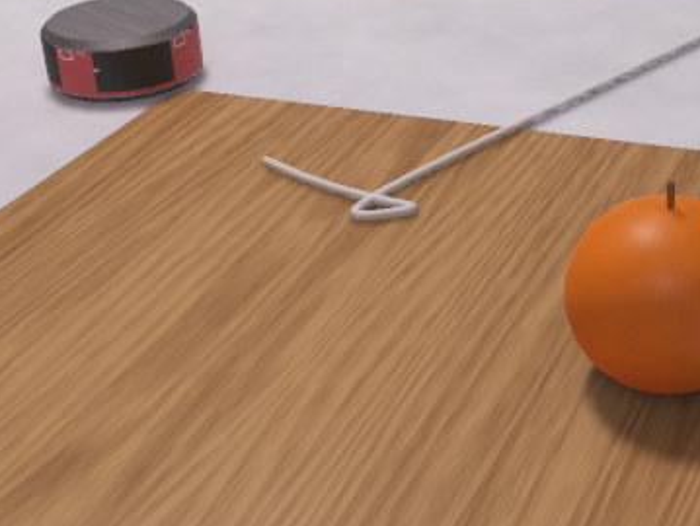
Depth of the can located at (121, 47) from the viewer? I need it in mm.
Answer: Roughly 740 mm
Depth of the surface at (182, 51) from the viewer? I need it in mm.
Answer: Roughly 760 mm
Depth of the surface at (141, 16) from the viewer? I need it in mm.
Answer: Roughly 773 mm
Depth of the surface at (92, 14) from the viewer? I need it in mm.
Answer: Roughly 781 mm
Depth of the surface at (437, 223) from the viewer? I need it in mm.
Answer: Roughly 605 mm
Depth of the surface at (622, 380) from the viewer? I need it in mm.
Answer: Roughly 466 mm
What's the distance from my viewpoint to the surface at (34, 18)? I need it in mm.
Answer: Roughly 894 mm
What's the length of the vector from the can located at (121, 47) to the surface at (141, 16)? I need it in mm.
Answer: Roughly 39 mm
